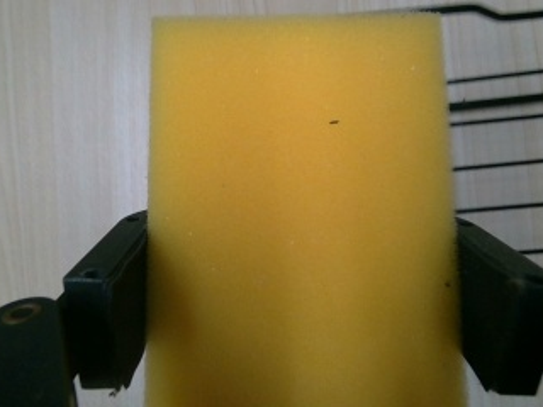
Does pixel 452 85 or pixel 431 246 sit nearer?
pixel 431 246

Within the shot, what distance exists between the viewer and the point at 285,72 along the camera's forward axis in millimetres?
81

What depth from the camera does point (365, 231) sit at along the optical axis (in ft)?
0.261

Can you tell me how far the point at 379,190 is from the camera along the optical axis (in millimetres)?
80

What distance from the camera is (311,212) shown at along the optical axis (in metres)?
0.079

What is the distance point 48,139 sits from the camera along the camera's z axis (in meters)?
0.194

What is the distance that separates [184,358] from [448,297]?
5.8 centimetres

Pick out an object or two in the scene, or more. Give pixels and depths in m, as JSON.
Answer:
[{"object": "sponge", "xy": [302, 170], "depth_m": 0.080}]

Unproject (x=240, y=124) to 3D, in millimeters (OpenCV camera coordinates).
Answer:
(-7, -17, 80)

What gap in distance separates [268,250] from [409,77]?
0.049 meters

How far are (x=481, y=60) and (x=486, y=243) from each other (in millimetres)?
146

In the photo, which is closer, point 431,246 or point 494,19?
point 431,246

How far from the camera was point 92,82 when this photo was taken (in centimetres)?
19.6

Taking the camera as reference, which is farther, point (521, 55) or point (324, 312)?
point (521, 55)

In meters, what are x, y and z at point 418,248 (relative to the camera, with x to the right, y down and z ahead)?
(0.031, 0.010, 0.080)

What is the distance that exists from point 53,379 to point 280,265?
0.045m

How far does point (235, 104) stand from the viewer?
0.262ft

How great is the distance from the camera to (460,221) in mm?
89
